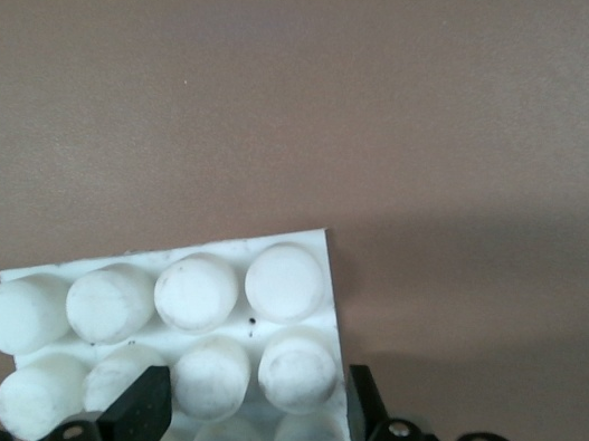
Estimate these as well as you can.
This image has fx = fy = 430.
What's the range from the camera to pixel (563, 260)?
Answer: The range from the camera to pixel (563, 260) is 16.1 centimetres.
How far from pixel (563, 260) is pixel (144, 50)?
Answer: The distance separating pixel (144, 50) and pixel (563, 260) is roughly 17.6 centimetres.
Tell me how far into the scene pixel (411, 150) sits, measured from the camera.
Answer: The depth at pixel (411, 150) is 16.1 centimetres.
